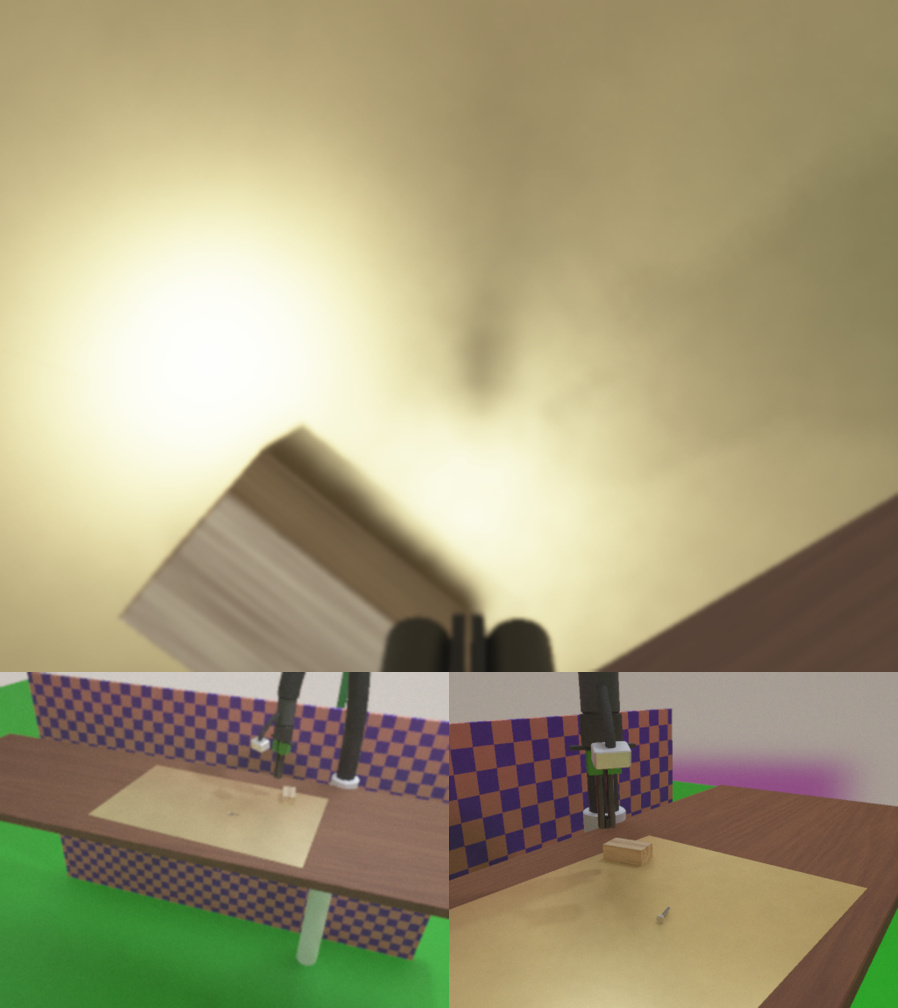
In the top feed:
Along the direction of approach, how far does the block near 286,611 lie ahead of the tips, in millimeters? The block near 286,611 is 38 millimeters ahead.
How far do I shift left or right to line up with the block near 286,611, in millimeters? 38 millimeters to the left to line up with the block near 286,611.
